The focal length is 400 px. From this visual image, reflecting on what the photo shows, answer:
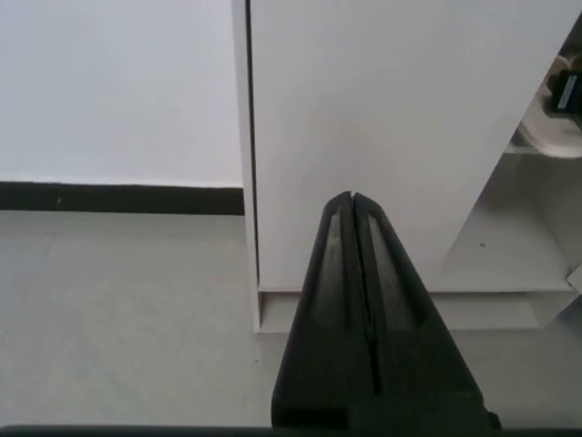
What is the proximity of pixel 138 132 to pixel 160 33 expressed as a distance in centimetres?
15.6

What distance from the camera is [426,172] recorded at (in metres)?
0.343

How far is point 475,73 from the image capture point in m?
0.277

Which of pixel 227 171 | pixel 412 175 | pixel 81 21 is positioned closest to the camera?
pixel 412 175

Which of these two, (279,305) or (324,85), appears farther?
(279,305)

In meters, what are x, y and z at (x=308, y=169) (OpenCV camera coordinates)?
(0.015, -0.042, 0.339)

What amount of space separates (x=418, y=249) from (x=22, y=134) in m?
0.578

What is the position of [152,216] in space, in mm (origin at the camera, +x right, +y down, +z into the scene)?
(-236, -3, 695)

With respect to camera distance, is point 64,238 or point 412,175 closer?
point 412,175

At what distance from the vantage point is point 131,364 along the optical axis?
54.5 centimetres

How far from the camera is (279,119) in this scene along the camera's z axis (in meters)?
0.303

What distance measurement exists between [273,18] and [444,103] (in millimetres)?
140

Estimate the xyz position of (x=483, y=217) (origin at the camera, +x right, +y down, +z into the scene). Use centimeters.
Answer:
(28.6, -0.1, 56.9)

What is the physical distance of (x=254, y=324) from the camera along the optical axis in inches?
21.73

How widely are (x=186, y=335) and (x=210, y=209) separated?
0.712 feet

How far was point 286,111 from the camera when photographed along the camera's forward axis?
0.297 m

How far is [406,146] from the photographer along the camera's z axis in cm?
32.2

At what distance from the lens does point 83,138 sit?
60.6 cm

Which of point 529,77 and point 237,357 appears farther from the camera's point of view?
point 237,357

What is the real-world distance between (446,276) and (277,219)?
262 mm

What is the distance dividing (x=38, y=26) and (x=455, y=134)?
1.639 ft

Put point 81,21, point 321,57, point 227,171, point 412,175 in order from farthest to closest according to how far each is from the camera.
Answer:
point 227,171, point 81,21, point 412,175, point 321,57

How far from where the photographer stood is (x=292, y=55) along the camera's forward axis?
0.267 m
